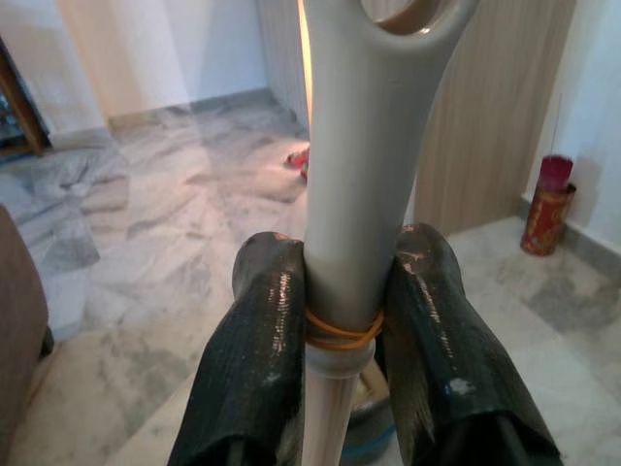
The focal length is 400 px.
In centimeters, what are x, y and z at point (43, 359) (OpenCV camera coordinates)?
(-74.3, 34.9, 107.4)

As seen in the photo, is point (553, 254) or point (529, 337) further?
point (553, 254)

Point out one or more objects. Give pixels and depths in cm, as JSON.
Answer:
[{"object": "broom handle", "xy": [355, 194], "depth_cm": 7.3}]

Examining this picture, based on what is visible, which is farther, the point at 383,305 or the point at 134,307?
the point at 134,307

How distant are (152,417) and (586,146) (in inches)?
53.12

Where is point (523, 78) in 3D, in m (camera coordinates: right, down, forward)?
(0.585, -0.432, 1.108)

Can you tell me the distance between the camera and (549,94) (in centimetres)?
117.3

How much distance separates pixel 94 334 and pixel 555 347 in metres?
1.241

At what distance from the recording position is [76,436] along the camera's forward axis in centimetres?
90.0

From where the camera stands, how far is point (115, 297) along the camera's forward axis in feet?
4.112

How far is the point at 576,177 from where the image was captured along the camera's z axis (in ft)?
3.835

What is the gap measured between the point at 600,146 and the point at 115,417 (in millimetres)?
1429

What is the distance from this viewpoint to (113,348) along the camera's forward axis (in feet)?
3.577

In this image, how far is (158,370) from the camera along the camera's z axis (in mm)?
1021

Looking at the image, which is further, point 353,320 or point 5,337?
point 5,337

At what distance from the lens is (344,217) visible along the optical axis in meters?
0.076

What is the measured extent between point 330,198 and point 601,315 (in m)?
1.242

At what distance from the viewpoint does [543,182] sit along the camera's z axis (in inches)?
44.53
